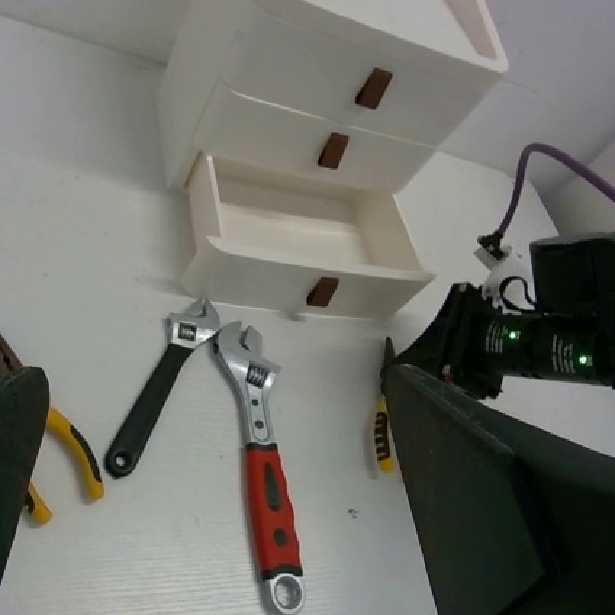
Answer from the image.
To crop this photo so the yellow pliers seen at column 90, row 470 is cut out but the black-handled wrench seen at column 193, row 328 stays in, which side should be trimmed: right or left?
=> Left.
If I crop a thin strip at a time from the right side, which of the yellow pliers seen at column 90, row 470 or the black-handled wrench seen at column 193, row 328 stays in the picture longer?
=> The yellow pliers.
